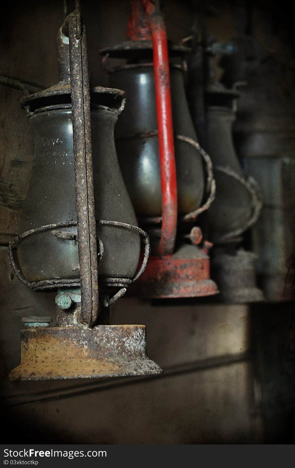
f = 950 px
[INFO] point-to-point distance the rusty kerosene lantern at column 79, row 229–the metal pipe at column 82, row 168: 0.059 metres
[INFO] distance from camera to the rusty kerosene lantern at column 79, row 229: 0.907 metres
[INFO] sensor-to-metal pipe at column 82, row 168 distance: 0.913 metres
